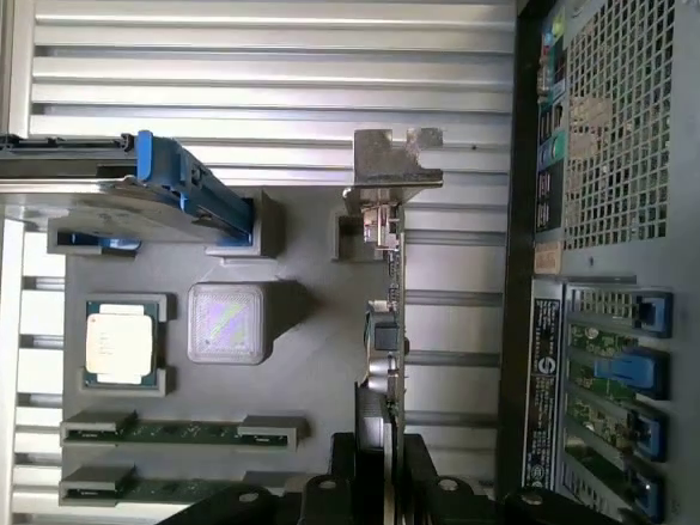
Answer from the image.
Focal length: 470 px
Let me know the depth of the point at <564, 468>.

26.0 centimeters

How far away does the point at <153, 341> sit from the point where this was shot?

28.2 centimeters

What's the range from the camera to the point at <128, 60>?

31.2 centimeters

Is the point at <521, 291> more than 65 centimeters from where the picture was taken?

nope

